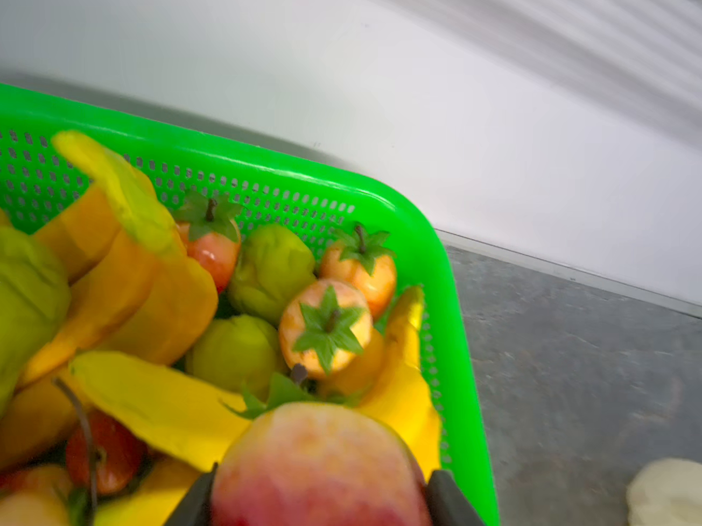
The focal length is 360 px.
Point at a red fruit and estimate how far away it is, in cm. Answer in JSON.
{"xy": [321, 519], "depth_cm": 6.9}
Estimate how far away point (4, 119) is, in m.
0.200
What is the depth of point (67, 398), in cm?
19.4
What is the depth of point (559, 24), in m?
0.250
